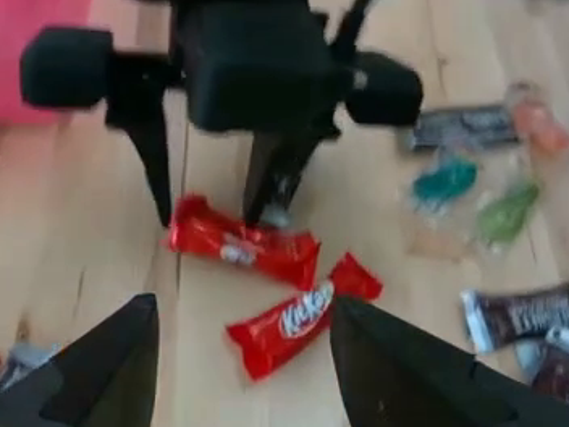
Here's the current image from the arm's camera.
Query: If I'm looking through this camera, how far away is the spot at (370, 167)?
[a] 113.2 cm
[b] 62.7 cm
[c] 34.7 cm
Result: [c]
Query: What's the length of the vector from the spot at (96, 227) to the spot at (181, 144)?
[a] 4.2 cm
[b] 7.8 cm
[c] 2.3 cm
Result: [b]
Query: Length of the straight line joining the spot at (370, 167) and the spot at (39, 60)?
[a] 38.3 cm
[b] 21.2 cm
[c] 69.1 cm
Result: [b]
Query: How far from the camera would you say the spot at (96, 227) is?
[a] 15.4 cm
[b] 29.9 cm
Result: [b]
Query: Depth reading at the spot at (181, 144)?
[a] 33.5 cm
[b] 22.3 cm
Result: [a]
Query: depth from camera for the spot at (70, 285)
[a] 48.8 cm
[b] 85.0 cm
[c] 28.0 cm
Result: [c]
